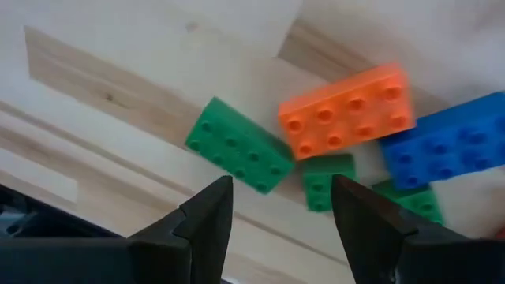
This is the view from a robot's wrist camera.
1. After rotating this photo by 360 degrees, is the green block seen at <226, 138> to the right or left of the orange block seen at <357, 110>?
left
2. If someone at the camera is told to take the leftmost of the two, which do they pick, the green block seen at <226, 138> or the blue block seen at <453, 146>?
the green block
3. Would a coin placed midway between the blue block seen at <453, 146> and the orange block seen at <357, 110> be on the left of the orange block seen at <357, 110> in the photo?
no
